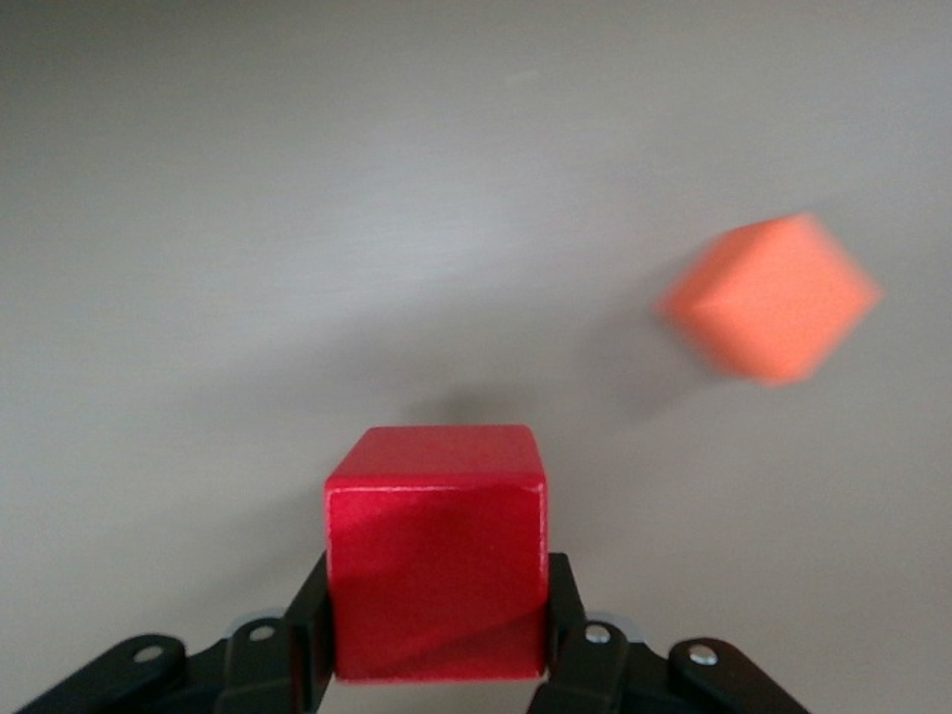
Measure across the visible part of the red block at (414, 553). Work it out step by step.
Real size ≈ 4.9 cm
Edges: (327, 553), (546, 553)
Size in pixels = 546 - 327 = 219 px
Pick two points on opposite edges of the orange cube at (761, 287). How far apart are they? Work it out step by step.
Real size ≈ 7.1 cm
Edges: (714, 243), (829, 352)
Size in pixels = sqrt((829 - 714)^2 + (352 - 243)^2) = 158 px
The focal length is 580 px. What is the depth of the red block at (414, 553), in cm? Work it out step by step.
Distance from the camera = focal length * real size / size in pixels = 580 * 4.9 / 219 = 13.0 cm
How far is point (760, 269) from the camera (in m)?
0.230
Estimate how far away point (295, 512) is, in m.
0.266
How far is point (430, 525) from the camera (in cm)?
12.6
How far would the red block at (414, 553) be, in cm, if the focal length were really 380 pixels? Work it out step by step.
Distance from the camera = focal length * real size / size in pixels = 380 * 4.9 / 219 = 8.5 cm
